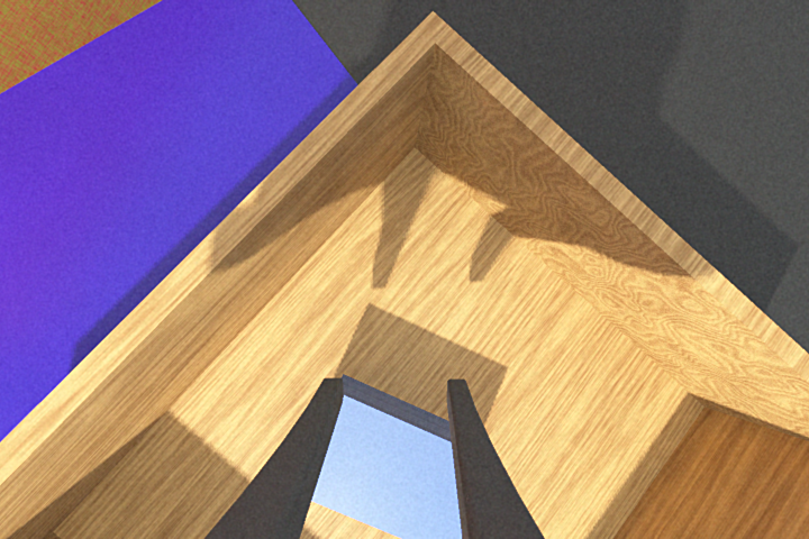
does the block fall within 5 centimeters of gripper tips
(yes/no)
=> yes
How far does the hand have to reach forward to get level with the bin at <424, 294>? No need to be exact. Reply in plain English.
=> Close to 5 centimeters.
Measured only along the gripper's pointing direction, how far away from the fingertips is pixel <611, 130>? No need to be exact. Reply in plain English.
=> Pixel <611, 130>: 10 centimeters.
